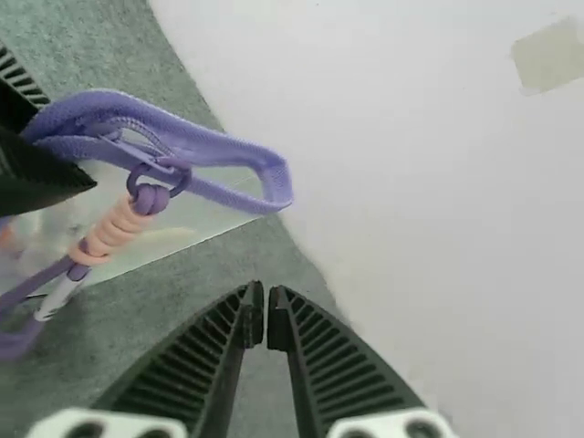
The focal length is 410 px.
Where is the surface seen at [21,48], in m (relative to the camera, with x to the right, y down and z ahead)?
(-0.248, -0.151, 0.362)

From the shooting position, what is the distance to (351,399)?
0.081m

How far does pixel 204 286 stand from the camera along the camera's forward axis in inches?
16.66

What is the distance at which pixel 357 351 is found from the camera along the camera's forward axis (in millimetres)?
96

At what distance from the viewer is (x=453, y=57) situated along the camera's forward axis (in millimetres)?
428

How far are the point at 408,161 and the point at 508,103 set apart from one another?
118 millimetres

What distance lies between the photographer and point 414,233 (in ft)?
1.700

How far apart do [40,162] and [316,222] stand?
0.446m

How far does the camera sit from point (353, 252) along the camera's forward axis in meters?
0.563

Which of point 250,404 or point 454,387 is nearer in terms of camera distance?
point 250,404

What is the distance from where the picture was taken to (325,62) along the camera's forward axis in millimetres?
478

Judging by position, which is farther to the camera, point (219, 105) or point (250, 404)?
point (219, 105)

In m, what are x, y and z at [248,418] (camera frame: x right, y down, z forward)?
(-0.052, 0.193, 0.402)

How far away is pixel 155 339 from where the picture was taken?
0.358 metres

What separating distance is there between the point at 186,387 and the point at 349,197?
460 millimetres

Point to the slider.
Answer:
[150,179]

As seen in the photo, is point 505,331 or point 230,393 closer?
point 230,393

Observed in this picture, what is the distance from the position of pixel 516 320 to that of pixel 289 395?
295 millimetres
